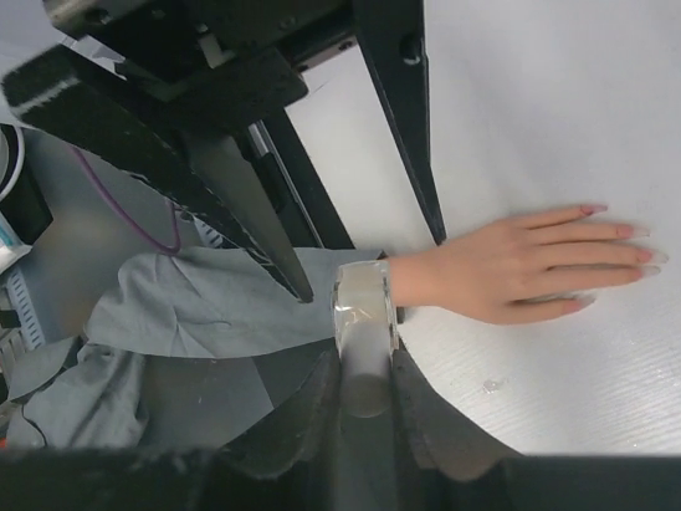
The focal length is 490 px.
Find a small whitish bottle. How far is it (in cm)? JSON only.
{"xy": [367, 312], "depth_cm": 16.1}
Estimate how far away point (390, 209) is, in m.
0.462
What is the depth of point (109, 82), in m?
0.130
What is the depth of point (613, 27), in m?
0.378
